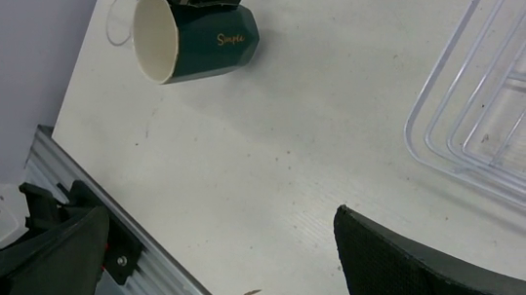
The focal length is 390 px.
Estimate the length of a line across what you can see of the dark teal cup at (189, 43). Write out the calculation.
True size ≈ 12.0 cm
Edges: (133, 35), (254, 52)
Apparent size = √((254 − 133)² + (52 − 35)²) = 122 px
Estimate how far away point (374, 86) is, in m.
0.349
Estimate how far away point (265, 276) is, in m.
0.401
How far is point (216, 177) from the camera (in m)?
0.459
